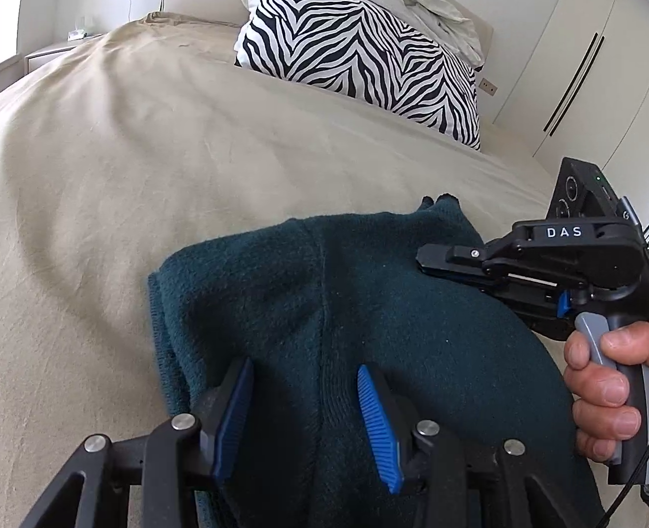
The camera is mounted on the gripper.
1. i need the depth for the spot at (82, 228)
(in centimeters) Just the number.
13
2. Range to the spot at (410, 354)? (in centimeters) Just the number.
15
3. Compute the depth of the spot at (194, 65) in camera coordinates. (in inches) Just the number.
16
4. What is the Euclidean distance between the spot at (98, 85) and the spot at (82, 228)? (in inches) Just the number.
11
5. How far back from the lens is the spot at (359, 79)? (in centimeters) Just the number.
54
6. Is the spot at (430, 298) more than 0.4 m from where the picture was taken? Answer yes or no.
no
